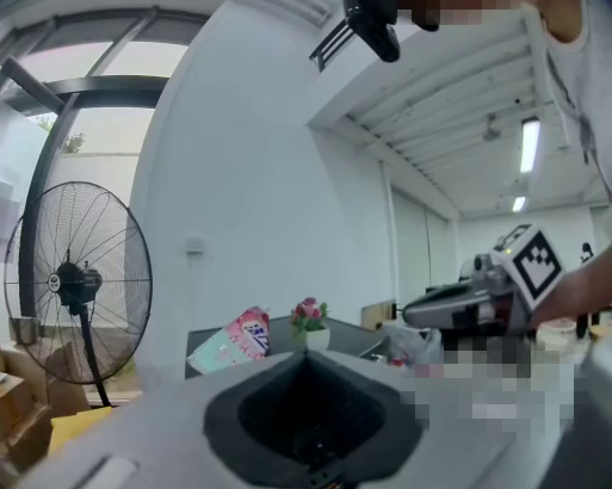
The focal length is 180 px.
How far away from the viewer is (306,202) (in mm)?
1304

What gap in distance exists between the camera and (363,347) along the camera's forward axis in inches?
17.85

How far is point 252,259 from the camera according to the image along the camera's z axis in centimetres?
102.8

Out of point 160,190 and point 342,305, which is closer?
point 160,190

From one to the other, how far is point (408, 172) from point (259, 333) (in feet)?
9.365

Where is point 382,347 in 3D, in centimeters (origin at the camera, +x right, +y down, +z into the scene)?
(23.6, 31.0, 47.2)

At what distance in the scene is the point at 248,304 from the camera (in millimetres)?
973

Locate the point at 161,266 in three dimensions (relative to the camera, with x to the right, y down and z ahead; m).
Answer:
(-0.731, 0.097, 0.756)

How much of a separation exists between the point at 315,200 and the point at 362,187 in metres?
0.672

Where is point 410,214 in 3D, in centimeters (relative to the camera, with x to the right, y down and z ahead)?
(170.6, -52.2, 272.3)

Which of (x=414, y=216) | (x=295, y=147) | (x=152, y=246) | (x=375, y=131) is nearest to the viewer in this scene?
(x=152, y=246)

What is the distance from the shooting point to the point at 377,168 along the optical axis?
6.602ft

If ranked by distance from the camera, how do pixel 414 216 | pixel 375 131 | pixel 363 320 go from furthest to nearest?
pixel 414 216 → pixel 375 131 → pixel 363 320

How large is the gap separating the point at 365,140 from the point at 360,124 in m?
0.185

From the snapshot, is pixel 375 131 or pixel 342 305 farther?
pixel 375 131

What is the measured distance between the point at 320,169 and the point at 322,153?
183 mm

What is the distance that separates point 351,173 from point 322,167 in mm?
373

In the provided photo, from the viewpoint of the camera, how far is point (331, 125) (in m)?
1.467

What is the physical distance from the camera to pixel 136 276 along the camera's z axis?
1.607 ft

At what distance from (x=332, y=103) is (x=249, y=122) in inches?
25.05

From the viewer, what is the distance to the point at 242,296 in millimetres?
963

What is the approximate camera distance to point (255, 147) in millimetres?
1125

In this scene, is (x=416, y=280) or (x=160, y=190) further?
(x=416, y=280)
